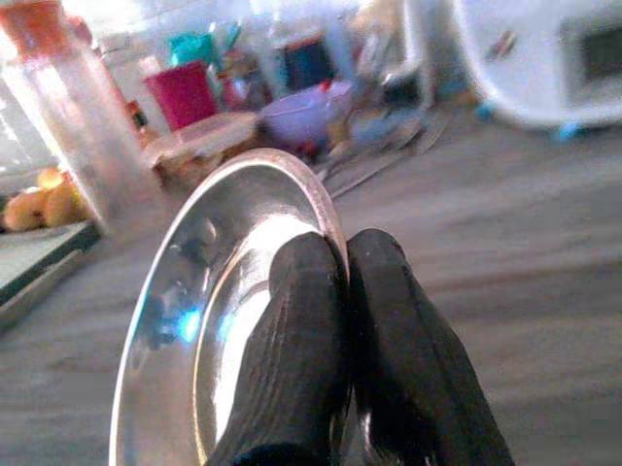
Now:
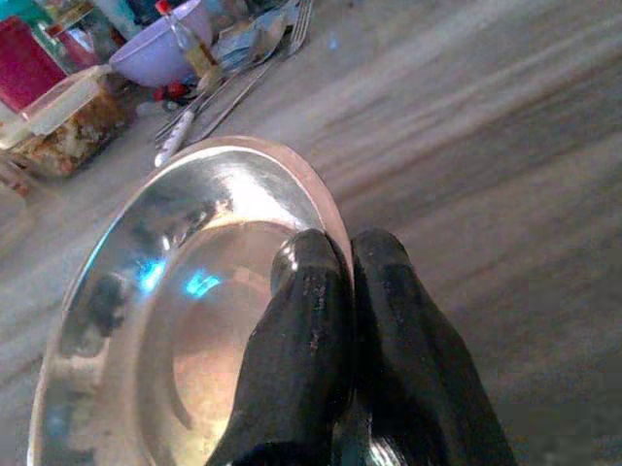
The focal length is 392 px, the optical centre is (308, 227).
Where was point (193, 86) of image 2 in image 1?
[327, 151]
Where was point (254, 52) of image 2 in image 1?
[386, 140]
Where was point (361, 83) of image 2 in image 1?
[486, 197]
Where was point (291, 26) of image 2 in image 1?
[424, 130]
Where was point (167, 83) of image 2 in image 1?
[303, 141]
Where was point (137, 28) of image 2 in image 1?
[286, 90]
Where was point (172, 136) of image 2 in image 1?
hidden
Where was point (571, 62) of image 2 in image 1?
out of view
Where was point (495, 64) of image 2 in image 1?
[608, 219]
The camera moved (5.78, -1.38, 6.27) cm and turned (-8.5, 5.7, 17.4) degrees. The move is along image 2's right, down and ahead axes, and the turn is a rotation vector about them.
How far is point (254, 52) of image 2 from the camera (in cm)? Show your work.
In image 1: (386, 140)
Lens distortion: small
Corrected for the turn = (386, 140) rotated by (8.5, -5.7, -17.4) degrees = (310, 64)
Disparity in x = 310 - 254 = 56 px
Pixels from centre = 310 - 308 = 2 px
Depth = (focal length * move right - pixels from centre * move ahead) / disparity = (392 * 5.78 - 2 * 6.27) / 56 = (2265.76 - 12.54) / 56 = 2253.22 / 56 = 40.2 cm
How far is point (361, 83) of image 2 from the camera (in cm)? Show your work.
In image 1: (486, 197)
Lens distortion: small
Corrected for the turn = (486, 197) rotated by (8.5, -5.7, -17.4) degrees = (421, 94)
Disparity in x = 421 - 361 = 60 px
Pixels from centre = 421 - 308 = 113 px
Depth = (focal length * move right - pixels from centre * move ahead) / disparity = (392 * 5.78 - 113 * 6.27) / 60 = (2265.76 - 708.51) / 60 = 1557.25 / 60 = 26.0 cm
